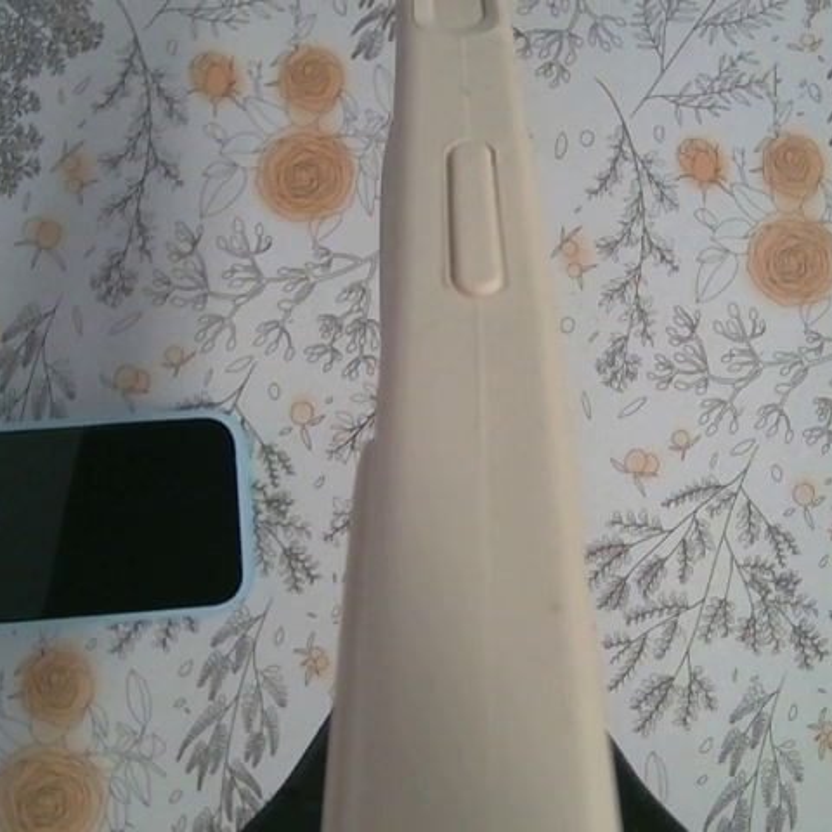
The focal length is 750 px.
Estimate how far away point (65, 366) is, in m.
0.29
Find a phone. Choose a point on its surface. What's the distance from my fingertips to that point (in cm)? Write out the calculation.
Where the fingertips would meet: at (461, 685), depth ≈ 9.5 cm
Phone: at (58, 520), depth ≈ 27.5 cm
Forward = object depth - fingertip depth = 27.5 - 9.5 = 18.0 cm
Right of the fingertips ≈ -14.5 cm
Down from the fingertips ≈ 0.5 cm
Distance = √(forward² + right² + down²) = √(18.0² + (-14.5)² + 0.5²) = 23.1 cm
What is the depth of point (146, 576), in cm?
27.5
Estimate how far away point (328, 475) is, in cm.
29.3
